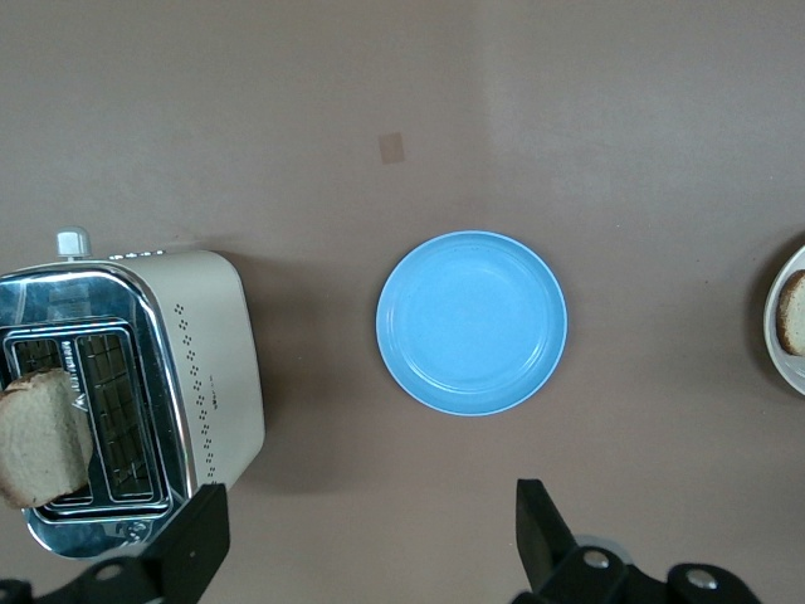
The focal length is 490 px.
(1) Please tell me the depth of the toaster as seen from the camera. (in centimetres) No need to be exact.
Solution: 37 centimeters
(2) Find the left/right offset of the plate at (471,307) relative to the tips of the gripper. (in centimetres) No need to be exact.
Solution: right by 8 centimeters
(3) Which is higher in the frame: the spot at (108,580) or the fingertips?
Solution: the fingertips
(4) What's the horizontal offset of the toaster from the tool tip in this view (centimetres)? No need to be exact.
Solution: left by 19 centimeters
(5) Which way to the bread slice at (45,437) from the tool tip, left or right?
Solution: left
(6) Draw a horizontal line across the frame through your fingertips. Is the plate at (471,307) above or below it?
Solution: above
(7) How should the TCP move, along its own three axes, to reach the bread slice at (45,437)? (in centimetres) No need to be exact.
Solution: left by 27 centimeters, down by 6 centimeters, forward by 21 centimeters
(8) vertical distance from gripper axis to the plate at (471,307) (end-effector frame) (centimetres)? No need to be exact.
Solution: up by 3 centimeters
